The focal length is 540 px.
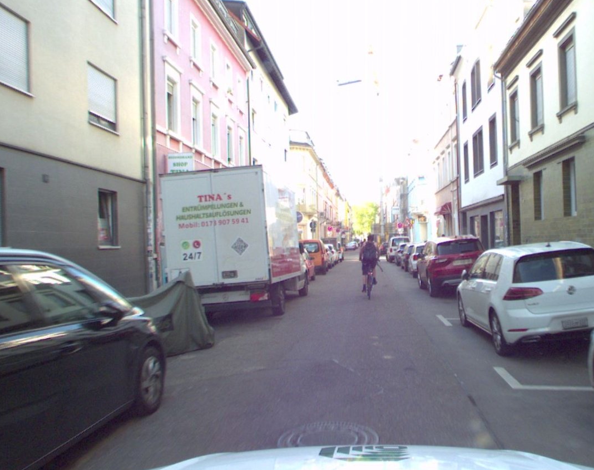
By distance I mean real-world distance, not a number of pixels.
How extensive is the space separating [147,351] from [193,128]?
16.8 m

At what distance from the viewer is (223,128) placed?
80.9 ft

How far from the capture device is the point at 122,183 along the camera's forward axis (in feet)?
47.8

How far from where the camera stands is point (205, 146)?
2187 centimetres

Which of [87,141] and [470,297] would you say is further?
[87,141]

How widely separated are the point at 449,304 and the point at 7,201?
31.3ft

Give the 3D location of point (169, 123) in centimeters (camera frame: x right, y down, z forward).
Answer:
(-420, -374, 1904)

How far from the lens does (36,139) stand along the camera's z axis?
36.1ft

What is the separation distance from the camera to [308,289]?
1708cm

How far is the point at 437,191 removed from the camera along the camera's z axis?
41.1 m

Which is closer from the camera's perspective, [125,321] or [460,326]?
[125,321]

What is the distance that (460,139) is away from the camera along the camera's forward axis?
30.8m

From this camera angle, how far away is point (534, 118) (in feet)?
56.9

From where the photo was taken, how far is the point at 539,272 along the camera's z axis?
674cm

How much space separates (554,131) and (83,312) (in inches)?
577

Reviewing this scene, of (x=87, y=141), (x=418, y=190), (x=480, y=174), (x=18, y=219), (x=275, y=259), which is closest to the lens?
(x=18, y=219)

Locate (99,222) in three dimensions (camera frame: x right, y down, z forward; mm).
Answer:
(-4735, -289, 13866)

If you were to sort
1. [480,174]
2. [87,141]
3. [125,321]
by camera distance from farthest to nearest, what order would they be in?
1. [480,174]
2. [87,141]
3. [125,321]

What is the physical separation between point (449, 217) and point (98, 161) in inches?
1080

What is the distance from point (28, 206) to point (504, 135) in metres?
16.9

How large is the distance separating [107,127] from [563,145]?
11964 mm

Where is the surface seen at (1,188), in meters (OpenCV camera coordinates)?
(-5.07, -0.79, 10.05)
